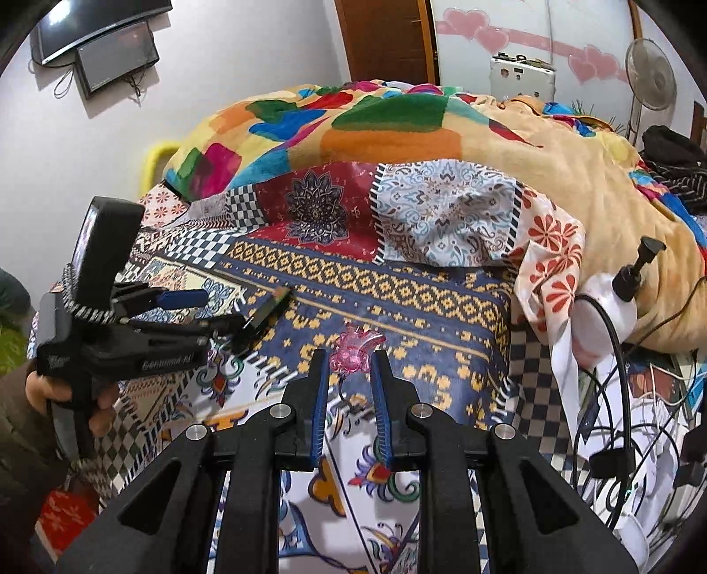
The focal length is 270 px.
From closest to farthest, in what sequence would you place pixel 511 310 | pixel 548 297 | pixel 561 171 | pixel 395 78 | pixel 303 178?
pixel 548 297
pixel 511 310
pixel 561 171
pixel 303 178
pixel 395 78

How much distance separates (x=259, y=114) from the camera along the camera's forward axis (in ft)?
1.82

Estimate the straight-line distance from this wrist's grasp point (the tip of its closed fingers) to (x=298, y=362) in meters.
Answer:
0.07

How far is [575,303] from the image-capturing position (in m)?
0.14

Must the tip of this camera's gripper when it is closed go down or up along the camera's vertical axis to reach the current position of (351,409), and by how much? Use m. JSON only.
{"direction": "down", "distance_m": 0.039}

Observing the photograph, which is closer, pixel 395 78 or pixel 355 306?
pixel 355 306

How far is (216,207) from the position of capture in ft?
1.55

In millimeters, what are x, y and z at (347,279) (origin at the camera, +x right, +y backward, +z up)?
(3, -235, 11)

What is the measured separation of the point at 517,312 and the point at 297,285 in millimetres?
192

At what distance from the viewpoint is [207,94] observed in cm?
105.6

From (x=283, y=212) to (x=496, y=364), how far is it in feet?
1.12

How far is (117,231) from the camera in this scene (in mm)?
106

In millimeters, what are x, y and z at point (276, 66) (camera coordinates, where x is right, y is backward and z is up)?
(-474, -1367, 1564)

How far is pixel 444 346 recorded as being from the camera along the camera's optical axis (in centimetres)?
17.9

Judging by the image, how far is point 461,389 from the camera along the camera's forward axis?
6.18 inches

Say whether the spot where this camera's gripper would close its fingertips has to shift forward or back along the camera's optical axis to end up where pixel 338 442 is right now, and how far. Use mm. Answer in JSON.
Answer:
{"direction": "forward", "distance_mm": 22}

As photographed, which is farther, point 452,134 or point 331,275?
point 452,134

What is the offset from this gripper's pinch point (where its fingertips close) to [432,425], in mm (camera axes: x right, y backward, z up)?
(23, 63, -1)

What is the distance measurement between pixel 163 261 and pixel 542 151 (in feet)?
1.77

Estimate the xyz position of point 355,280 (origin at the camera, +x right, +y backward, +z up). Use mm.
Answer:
(9, -233, 10)

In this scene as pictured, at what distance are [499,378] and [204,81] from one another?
1.71m

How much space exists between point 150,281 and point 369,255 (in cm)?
30.0

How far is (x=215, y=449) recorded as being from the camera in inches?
2.37

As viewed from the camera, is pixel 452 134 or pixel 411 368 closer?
pixel 411 368

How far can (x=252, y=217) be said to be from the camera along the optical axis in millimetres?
423

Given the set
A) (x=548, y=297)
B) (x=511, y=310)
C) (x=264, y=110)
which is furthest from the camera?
(x=264, y=110)

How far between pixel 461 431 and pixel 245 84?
6.139ft
